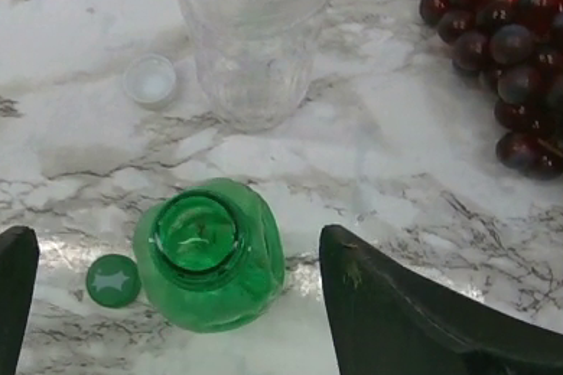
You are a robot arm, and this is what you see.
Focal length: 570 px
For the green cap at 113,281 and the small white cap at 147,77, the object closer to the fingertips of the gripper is the green cap.
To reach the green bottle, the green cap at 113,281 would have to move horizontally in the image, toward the right.
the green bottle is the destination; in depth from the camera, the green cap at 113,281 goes closer
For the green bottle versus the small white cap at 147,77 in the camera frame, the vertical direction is down.
